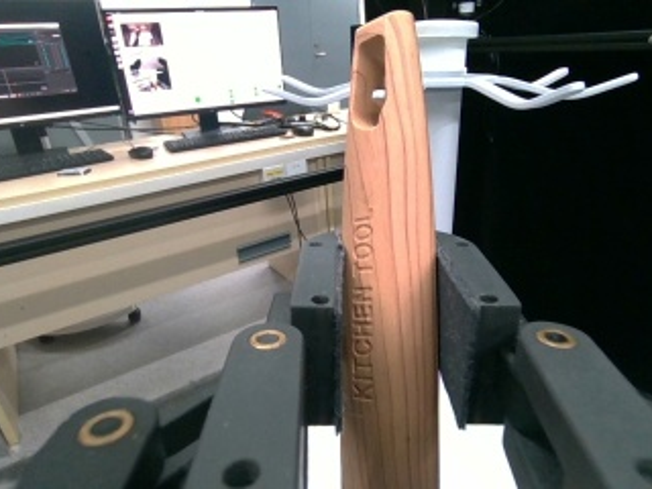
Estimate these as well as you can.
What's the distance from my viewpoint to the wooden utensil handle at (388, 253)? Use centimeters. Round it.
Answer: 9
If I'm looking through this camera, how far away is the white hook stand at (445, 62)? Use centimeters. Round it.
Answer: 14
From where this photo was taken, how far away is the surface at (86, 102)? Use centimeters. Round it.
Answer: 146
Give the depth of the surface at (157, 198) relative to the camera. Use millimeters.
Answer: 1295
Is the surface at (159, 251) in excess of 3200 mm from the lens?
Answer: no
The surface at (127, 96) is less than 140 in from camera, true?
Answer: yes
